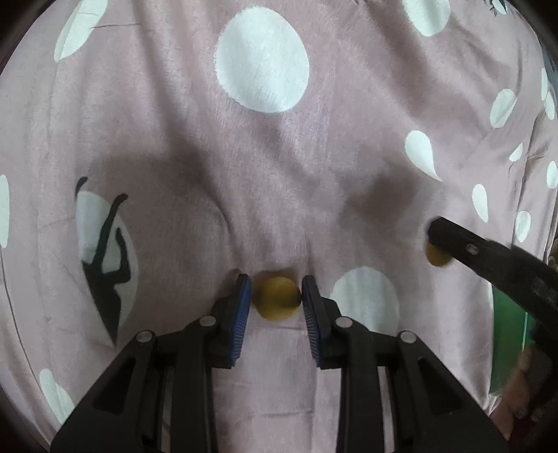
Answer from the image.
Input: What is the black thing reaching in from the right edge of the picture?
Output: It looks like part of a black robotic arm or gripper.
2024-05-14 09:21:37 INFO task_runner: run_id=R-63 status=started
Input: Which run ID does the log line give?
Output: R-63
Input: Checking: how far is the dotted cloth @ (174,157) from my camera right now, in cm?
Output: ~9.5 centimeters
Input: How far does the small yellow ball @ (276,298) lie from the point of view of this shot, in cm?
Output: ~11.5 centimeters
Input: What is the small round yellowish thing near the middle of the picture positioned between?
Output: Two black gripper fingertips
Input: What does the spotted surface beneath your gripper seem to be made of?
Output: It seems to be made of fabric.
